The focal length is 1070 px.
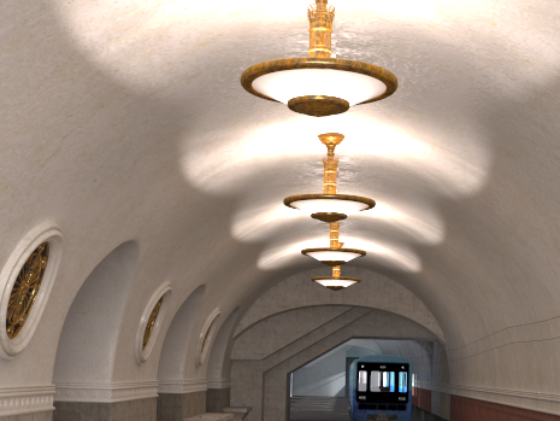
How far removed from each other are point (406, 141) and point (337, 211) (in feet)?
3.44

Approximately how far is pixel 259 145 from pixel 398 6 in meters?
4.42

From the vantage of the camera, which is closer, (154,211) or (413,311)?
(154,211)

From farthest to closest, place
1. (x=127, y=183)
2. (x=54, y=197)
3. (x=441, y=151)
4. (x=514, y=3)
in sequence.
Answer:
(x=441, y=151)
(x=127, y=183)
(x=54, y=197)
(x=514, y=3)

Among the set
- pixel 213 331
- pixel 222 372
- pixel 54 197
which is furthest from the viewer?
pixel 222 372

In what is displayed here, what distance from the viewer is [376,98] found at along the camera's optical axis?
712 cm

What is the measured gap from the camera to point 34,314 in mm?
9576

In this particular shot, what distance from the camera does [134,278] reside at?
13135mm

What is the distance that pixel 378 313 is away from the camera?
28.2m

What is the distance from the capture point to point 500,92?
8.55 metres

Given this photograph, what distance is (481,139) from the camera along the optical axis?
1010cm

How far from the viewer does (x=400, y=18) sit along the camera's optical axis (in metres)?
7.80

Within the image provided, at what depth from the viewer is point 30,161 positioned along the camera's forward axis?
315 inches

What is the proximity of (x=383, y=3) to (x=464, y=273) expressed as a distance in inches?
408

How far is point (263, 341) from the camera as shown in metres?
26.7

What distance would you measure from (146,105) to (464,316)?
12847 millimetres

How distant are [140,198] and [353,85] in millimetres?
4861

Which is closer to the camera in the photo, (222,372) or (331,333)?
(222,372)

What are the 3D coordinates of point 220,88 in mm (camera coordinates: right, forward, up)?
(-504, 9343, 1038)

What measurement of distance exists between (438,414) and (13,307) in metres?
21.7

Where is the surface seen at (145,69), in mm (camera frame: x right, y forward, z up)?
(-999, 8107, 1039)

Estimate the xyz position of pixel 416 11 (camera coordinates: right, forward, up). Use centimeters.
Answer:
(95, 759, 138)

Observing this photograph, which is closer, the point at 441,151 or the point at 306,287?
the point at 441,151
